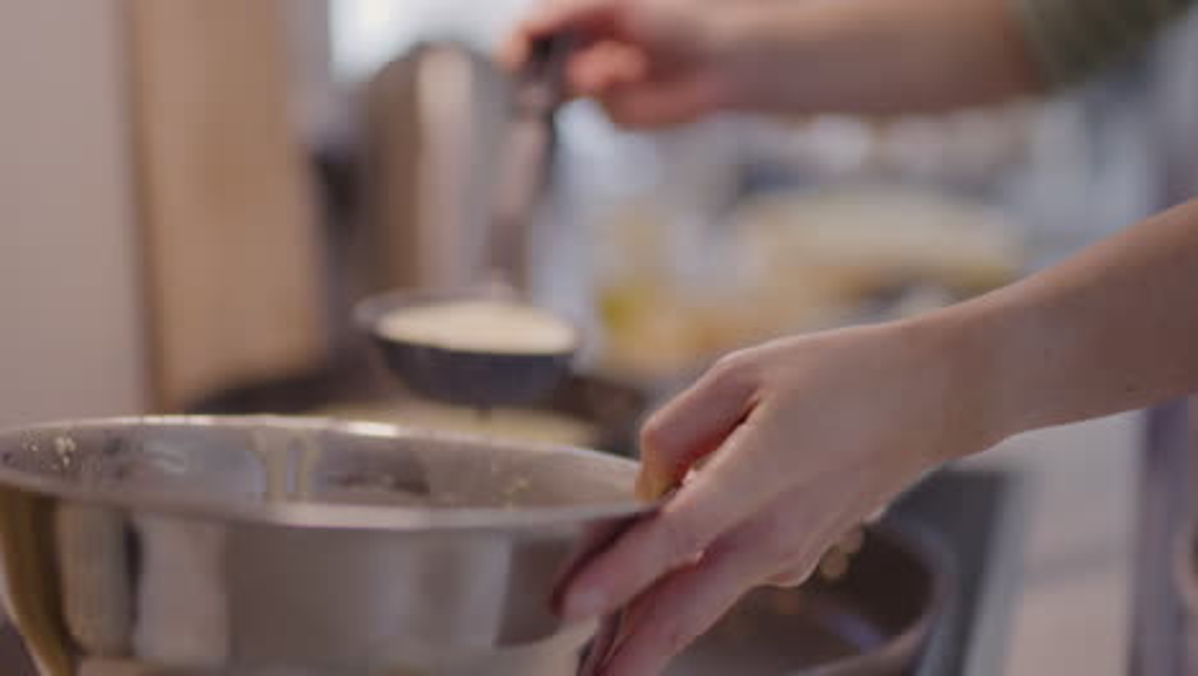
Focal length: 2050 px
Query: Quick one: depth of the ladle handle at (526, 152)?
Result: 42.5 inches
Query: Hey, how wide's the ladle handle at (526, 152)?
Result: 1.0 inches
